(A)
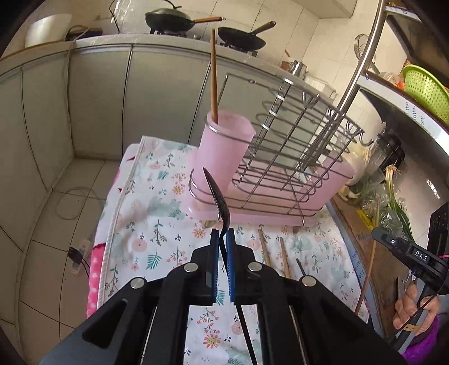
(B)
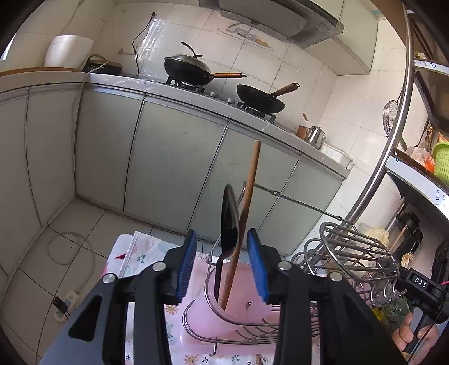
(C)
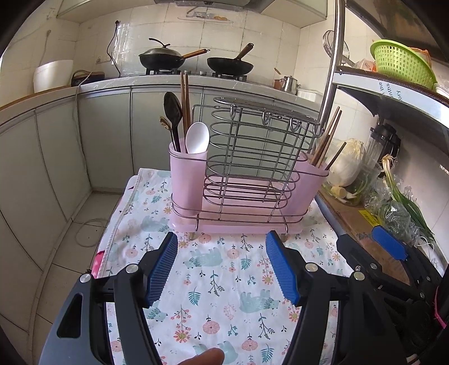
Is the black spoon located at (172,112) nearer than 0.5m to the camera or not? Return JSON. {"result": true}
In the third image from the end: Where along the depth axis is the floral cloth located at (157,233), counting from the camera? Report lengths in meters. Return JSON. {"result_m": 0.242}
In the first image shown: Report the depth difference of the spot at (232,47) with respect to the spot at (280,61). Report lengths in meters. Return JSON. {"result_m": -0.270}
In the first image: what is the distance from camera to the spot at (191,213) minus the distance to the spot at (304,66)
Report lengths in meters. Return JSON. {"result_m": -0.605}
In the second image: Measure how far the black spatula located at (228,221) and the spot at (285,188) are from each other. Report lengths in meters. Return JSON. {"result_m": 0.836}
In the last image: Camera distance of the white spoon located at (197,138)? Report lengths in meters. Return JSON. {"result_m": 0.237}
